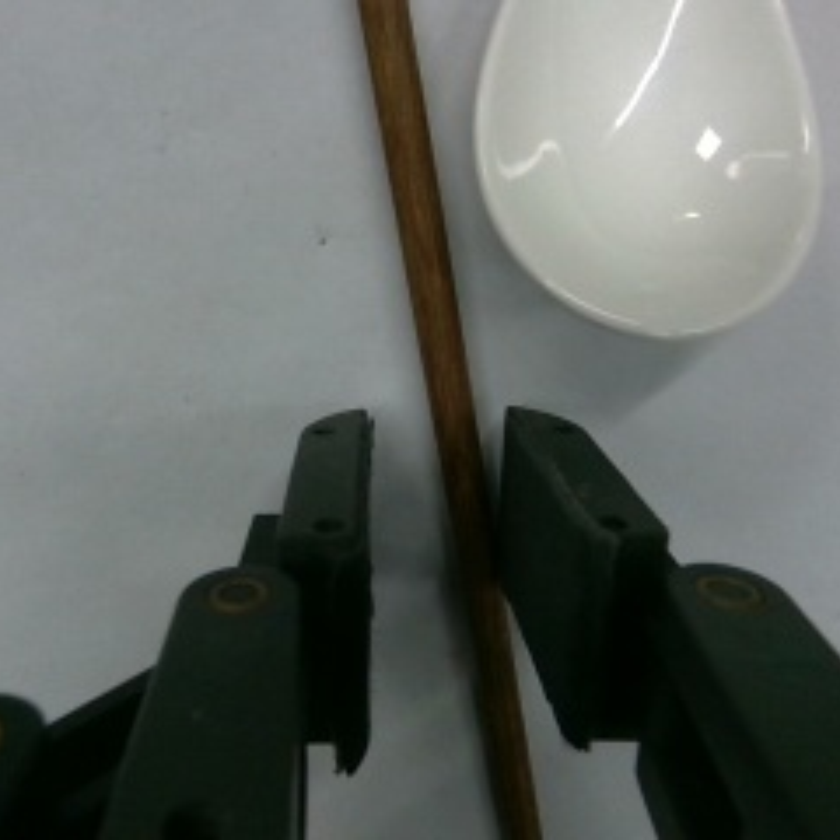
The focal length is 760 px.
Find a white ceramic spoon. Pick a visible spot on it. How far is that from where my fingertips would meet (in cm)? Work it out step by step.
Where the fingertips would meet: pixel (438, 471), depth ≈ 11.4 cm
White ceramic spoon: pixel (656, 148), depth ≈ 9.0 cm
Forward = object depth - fingertip depth = 9.0 - 11.4 = -2.4 cm
Right of the fingertips ≈ 2.4 cm
Down from the fingertips ≈ -4.0 cm
Distance = sqrt(forward^2 + right^2 + down^2) = sqrt((-2.4)^2 + 2.4^2 + (-4.0)^2) = 5.2 cm
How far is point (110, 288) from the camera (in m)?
0.10
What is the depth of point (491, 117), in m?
0.09
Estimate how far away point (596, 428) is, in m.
0.11
